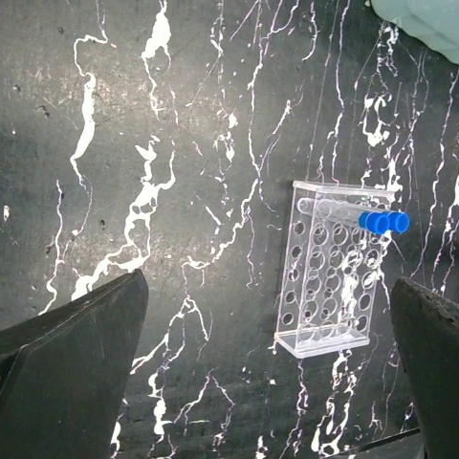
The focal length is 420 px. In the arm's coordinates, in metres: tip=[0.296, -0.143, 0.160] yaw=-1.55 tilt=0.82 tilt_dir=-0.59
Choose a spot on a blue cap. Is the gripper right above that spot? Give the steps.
Blue cap: pixel (373, 220)
Where the gripper would land: (151, 215)
Gap right in the image ≈ 0.113 m
Gap up in the image ≈ 0.001 m
Image right, in the arm's axes = (cos(yaw), sin(yaw)) = (cos(-1.55), sin(-1.55)) = (0.021, -1.000)
Image up, in the arm's axes = (-sin(yaw), cos(yaw)) = (1.000, 0.021)
Move = gap right * image right + gap up * image up = 0.113 * (0.021, -1.000) + 0.001 * (1.000, 0.021) = (0.003, -0.113) m
New position = tip + move = (0.296, -0.143) + (0.003, -0.113) = (0.299, -0.256) m
Distance to move = sqrt(0.003^2 + (-0.113)^2) = 0.113 m
Lined up (within 0.02 m)? 0.113 >= 0.02, so no
